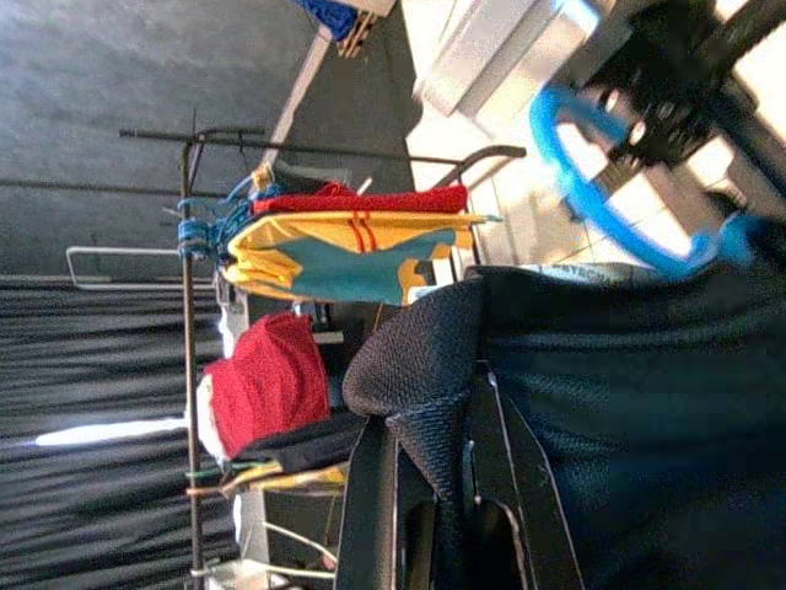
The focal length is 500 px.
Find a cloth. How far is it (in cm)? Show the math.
Location: (334, 197)
Edges: (269, 200), (465, 197)
Span in the image = √((465 − 269)² + (200 − 197)²) = 196 px
Actual span ≈ 39.5 cm
Distance = focal length × actual span / span in the image = 500 × 39.5 / 196 = 100.8 cm
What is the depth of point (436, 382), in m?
0.084
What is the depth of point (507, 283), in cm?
10.6
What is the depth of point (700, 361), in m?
0.113
